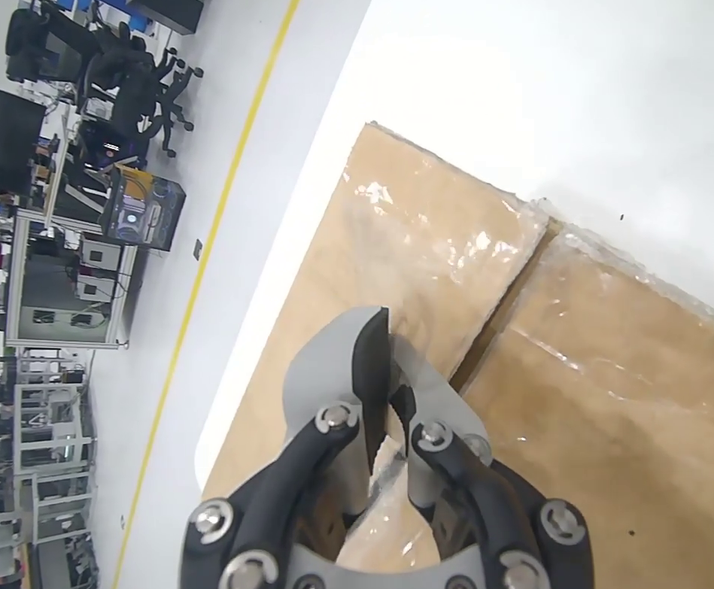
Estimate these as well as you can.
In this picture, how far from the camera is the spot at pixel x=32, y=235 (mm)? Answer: 3092 millimetres
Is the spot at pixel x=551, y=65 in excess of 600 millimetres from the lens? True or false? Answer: false
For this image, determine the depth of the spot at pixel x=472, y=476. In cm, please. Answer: 7.0 centimetres
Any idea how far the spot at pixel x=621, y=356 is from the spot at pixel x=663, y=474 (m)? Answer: 0.034 metres
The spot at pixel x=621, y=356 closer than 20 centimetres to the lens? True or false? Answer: true
